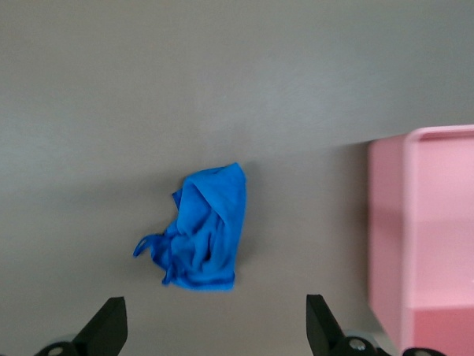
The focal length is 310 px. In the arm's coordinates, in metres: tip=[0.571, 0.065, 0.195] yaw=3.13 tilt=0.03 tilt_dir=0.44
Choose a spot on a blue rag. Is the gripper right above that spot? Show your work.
Blue rag: pixel (195, 251)
Spot straight below the gripper: (229, 226)
Error right in the picture: about -0.038 m
Error up in the picture: about -0.029 m
Picture right, in the arm's axes = (cos(yaw), sin(yaw)) = (cos(3.13), sin(3.13)) = (-1.000, 0.012)
Picture up, in the arm's axes = (-sin(yaw), cos(yaw)) = (-0.012, -1.000)
Move = error right * picture right + error up * picture up = -0.038 * (-1.000, 0.012) + (-0.029) * (-0.012, -1.000) = (0.038, 0.029) m
Goal = tip + move = (0.571, 0.065) + (0.038, 0.029) = (0.609, 0.094) m
Length of the move = sqrt(0.038^2 + 0.029^2) = 0.048 m
Lined up (within 0.02 m)? 0.048 >= 0.02, so no
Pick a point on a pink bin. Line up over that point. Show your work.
Pink bin: pixel (427, 172)
Spot straight below the gripper: (229, 226)
Error right in the picture: about 0.227 m
Error up in the picture: about 0.054 m
Picture right, in the arm's axes = (cos(yaw), sin(yaw)) = (cos(3.13), sin(3.13)) = (-1.000, 0.012)
Picture up, in the arm's axes = (-sin(yaw), cos(yaw)) = (-0.012, -1.000)
Move = error right * picture right + error up * picture up = 0.227 * (-1.000, 0.012) + 0.054 * (-0.012, -1.000) = (-0.228, -0.051) m
Goal = tip + move = (0.571, 0.065) + (-0.228, -0.051) = (0.343, 0.014) m
Length of the move = sqrt((-0.228)^2 + (-0.051)^2) = 0.234 m
Lined up already (within 0.02 m)? 0.234 >= 0.02, so no
